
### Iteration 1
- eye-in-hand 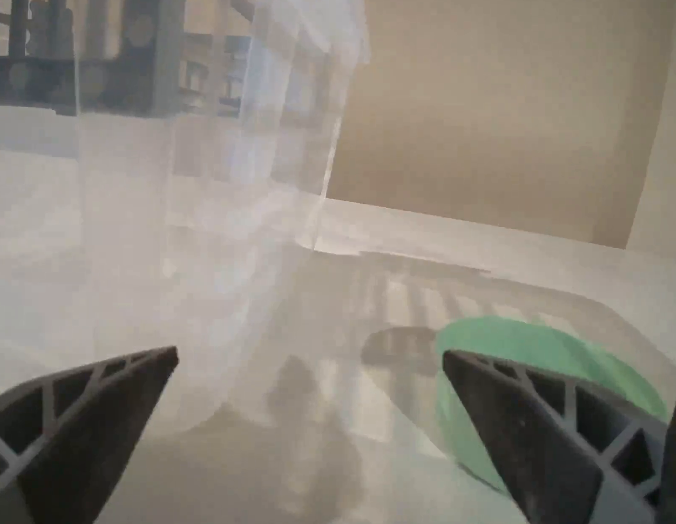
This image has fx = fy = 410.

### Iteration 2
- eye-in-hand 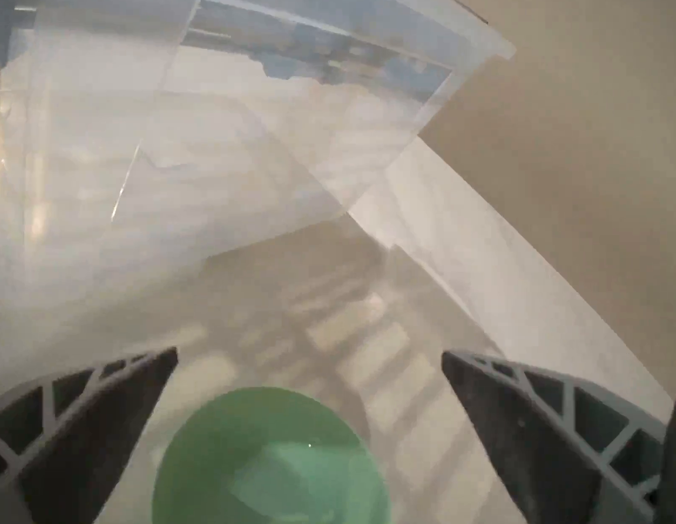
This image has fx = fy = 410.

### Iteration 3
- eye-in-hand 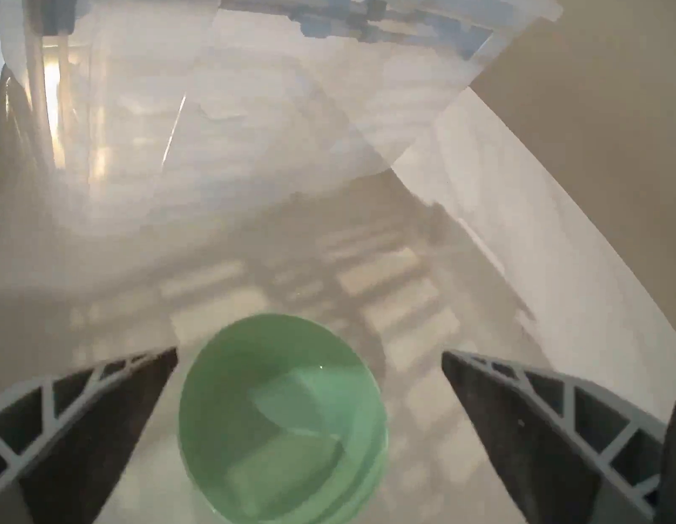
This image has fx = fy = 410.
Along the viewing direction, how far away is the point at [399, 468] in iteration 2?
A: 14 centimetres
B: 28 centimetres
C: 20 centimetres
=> B
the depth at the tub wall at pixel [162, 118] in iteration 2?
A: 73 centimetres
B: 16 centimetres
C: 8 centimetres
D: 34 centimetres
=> B
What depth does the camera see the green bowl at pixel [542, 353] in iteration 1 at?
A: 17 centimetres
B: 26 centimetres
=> B
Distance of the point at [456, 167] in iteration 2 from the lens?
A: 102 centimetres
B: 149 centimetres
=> A
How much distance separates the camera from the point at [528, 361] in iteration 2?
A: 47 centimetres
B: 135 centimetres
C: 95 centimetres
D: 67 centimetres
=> A
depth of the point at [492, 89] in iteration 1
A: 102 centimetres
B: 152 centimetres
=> A
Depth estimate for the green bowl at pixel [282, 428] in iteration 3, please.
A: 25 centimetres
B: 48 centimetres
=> A
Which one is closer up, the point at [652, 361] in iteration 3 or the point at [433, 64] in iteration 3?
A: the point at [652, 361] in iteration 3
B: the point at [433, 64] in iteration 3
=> B
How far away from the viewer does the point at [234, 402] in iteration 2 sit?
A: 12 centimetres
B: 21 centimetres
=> B
